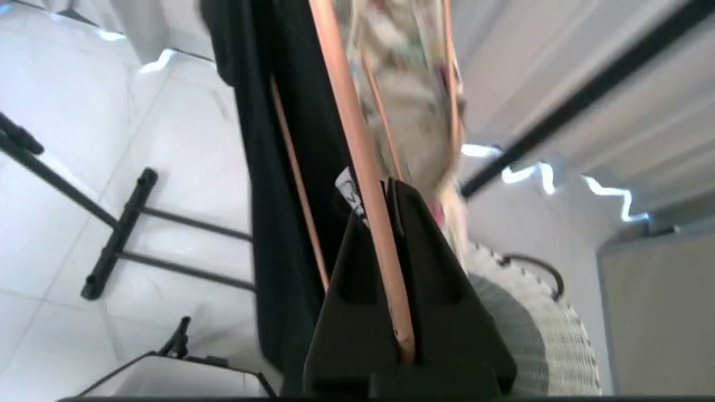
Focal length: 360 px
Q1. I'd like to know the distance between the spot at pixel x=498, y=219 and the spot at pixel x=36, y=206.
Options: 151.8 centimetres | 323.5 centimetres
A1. 151.8 centimetres

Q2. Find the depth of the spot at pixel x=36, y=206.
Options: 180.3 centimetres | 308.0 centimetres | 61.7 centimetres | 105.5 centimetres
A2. 105.5 centimetres

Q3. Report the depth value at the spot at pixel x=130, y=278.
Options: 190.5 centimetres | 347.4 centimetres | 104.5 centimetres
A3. 104.5 centimetres

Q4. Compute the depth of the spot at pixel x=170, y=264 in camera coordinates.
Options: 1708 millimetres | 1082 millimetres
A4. 1082 millimetres

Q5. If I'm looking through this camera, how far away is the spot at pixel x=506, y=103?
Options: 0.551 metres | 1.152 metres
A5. 1.152 metres

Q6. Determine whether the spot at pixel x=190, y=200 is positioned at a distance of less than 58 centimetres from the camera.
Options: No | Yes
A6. No

